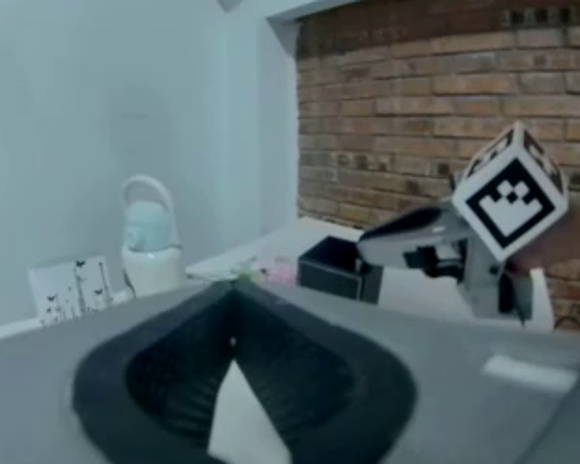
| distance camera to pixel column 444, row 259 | 26.4 centimetres |
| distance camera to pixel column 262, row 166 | 89.8 centimetres |
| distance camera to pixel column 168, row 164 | 77.5 centimetres |
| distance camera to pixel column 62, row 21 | 39.1 centimetres |
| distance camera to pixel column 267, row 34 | 76.5 centimetres |
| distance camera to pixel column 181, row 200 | 85.2 centimetres |
